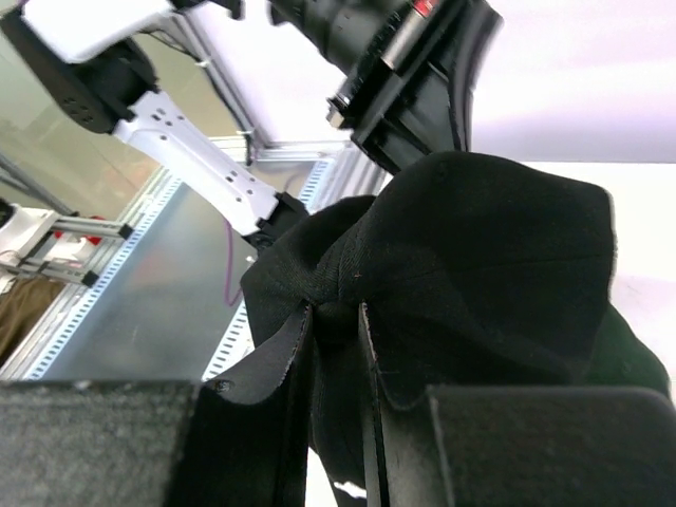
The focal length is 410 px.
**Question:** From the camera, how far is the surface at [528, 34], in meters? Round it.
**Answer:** 0.54 meters

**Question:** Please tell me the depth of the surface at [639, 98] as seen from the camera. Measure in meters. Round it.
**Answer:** 0.55 meters

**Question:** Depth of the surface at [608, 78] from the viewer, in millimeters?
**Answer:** 545 millimeters

